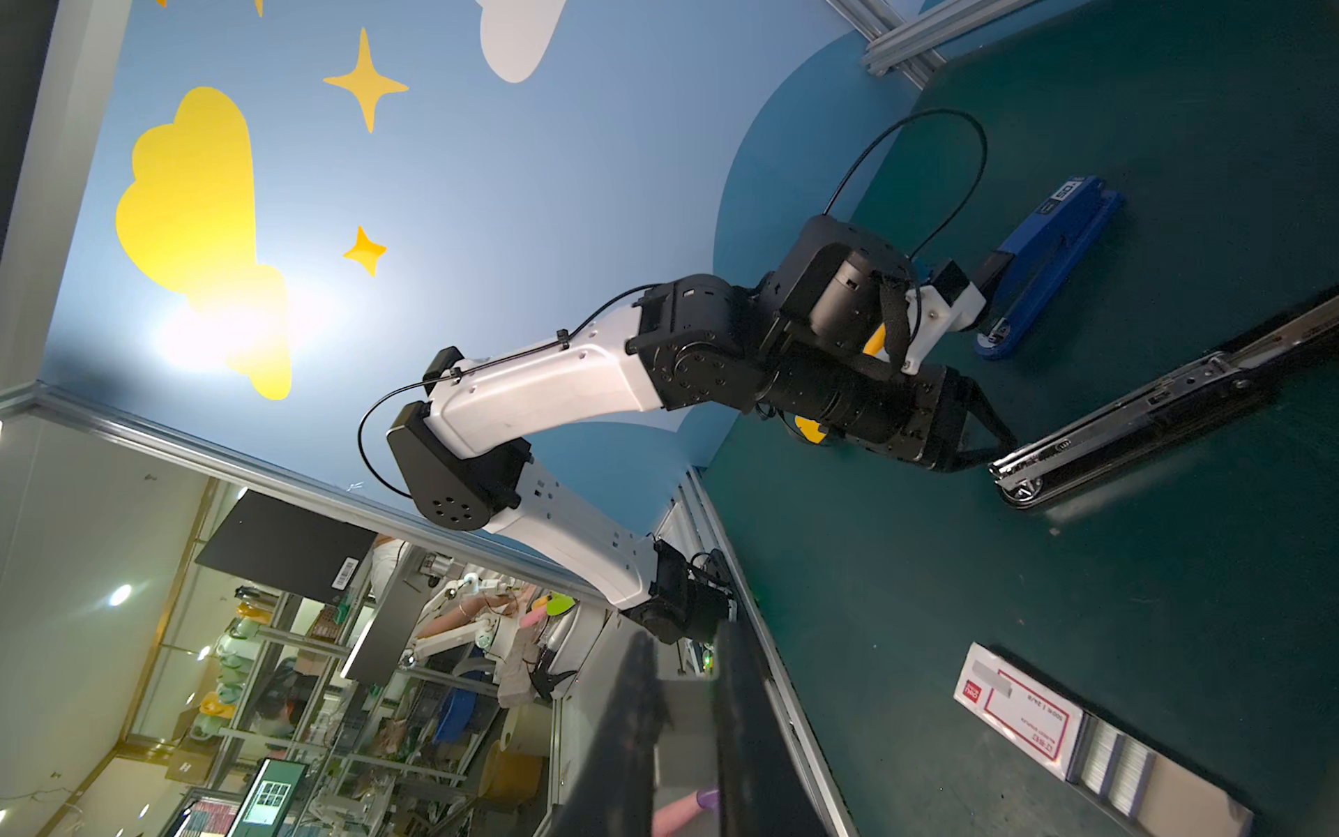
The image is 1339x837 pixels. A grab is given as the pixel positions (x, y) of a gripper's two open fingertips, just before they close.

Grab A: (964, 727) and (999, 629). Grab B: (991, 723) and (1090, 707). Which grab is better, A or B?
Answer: A

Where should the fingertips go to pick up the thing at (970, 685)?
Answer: [[1020, 766], [1055, 667]]

